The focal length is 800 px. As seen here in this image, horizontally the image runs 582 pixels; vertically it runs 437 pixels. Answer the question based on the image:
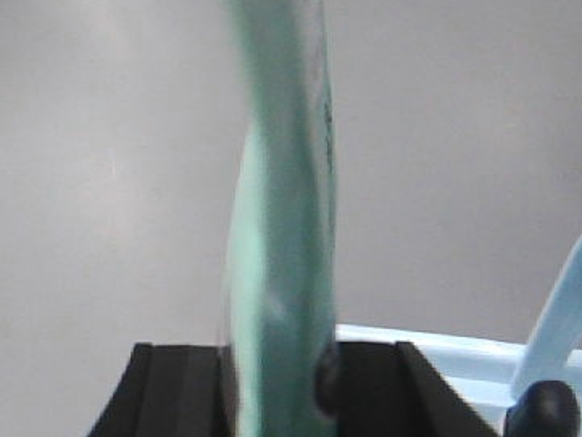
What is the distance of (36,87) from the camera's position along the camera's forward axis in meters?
1.749

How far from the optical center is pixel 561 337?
0.307 metres

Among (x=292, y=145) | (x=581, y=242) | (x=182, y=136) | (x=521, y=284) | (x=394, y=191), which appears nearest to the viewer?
(x=292, y=145)

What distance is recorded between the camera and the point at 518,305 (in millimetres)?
1265

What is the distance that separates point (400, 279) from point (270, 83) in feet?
4.142

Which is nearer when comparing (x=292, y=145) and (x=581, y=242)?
(x=292, y=145)

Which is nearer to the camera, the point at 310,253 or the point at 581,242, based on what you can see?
the point at 310,253

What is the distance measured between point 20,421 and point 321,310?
127.3cm

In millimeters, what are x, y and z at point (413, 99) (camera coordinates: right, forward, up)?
(245, 1598, 241)

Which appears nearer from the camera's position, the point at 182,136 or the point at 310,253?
the point at 310,253

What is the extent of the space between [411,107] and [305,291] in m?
1.534

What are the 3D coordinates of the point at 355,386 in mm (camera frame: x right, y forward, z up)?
(8, 104, -22)

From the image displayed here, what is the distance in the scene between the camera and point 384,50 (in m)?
1.705

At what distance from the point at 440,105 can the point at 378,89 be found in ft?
0.442

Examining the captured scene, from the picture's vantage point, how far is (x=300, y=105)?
78 mm

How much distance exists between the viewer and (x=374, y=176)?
1.473m

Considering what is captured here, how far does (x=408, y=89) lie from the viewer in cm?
161.7

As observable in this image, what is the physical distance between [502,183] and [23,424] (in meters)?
0.900

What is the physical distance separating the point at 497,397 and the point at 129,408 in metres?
0.266

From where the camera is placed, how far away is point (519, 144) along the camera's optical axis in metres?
1.488

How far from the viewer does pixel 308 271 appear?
0.271 feet

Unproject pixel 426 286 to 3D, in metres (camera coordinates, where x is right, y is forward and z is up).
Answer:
(0.219, 1.307, -0.110)

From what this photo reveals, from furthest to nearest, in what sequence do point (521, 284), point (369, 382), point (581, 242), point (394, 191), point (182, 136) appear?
1. point (182, 136)
2. point (394, 191)
3. point (521, 284)
4. point (581, 242)
5. point (369, 382)
